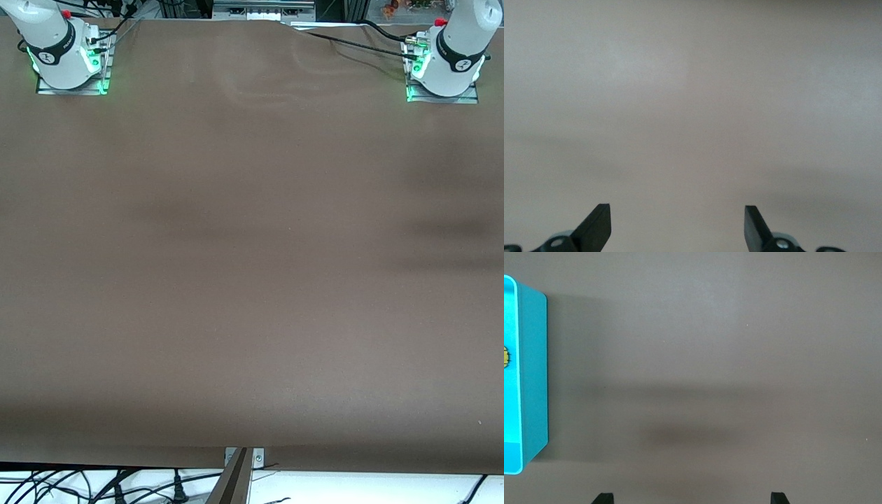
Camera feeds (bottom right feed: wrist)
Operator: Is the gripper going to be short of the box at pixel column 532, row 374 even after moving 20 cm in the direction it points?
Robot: yep
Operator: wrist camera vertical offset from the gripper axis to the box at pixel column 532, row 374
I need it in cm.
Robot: 7.7 cm up
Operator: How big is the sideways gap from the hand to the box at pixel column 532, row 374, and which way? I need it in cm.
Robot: 29.7 cm left
